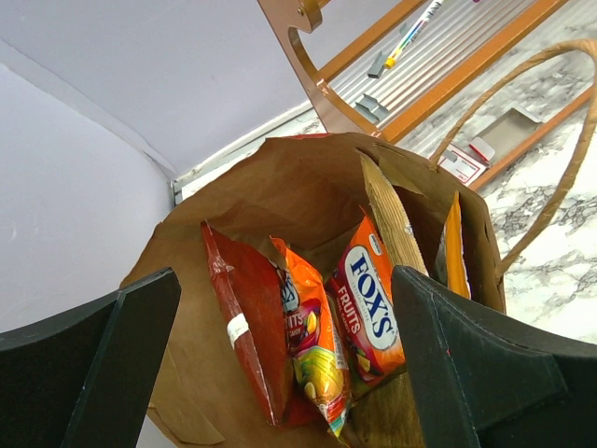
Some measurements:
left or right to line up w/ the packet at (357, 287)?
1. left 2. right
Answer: 2.
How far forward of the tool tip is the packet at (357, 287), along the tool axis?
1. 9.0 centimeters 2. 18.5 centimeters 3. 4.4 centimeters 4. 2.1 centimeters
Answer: 1.
